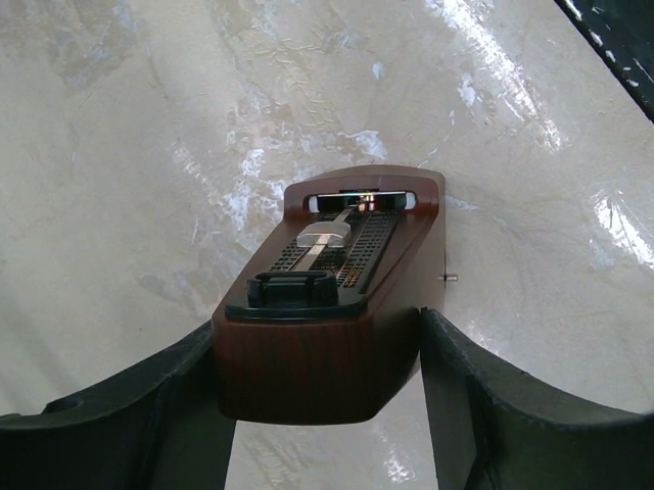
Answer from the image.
How far is the spot at pixel column 94, row 190 from where the picture was taken? Round it. Answer in a sentence.
Answer: The spot at pixel column 94, row 190 sits about 34 centimeters away.
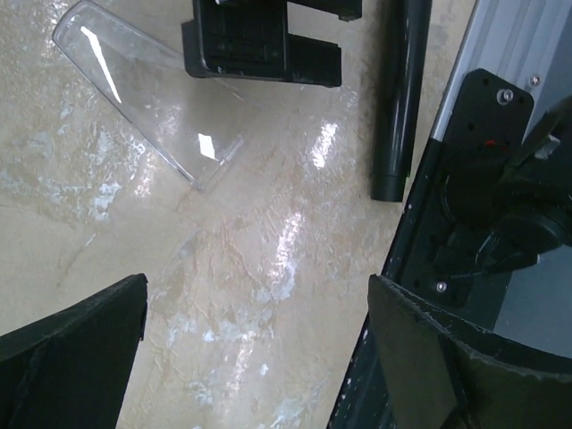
How far is the spot at pixel column 54, row 181 from where the picture was taken? Round it. Answer in a sentence.
Answer: The spot at pixel column 54, row 181 sits about 26 centimeters away.
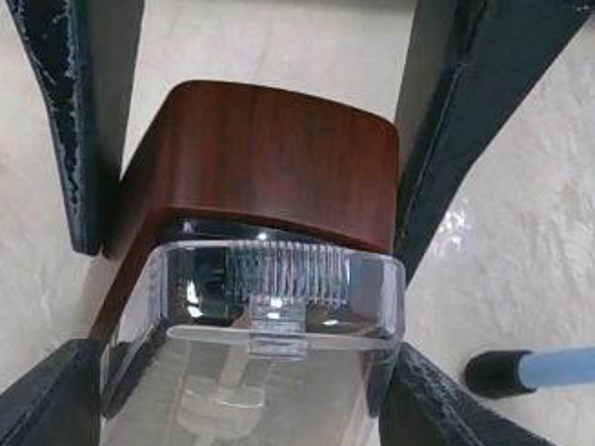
How far is the spot at pixel column 4, row 179 from where the picture was taken? Round it. Answer in a sentence.
Answer: The spot at pixel column 4, row 179 sits about 32 centimeters away.
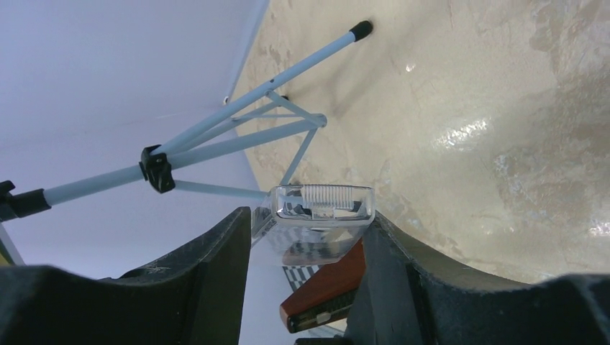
How far is the spot at pixel column 468, row 183 from where the picture was taken? Round it. Answer in a sentence.
Answer: The spot at pixel column 468, row 183 sits about 35 centimeters away.
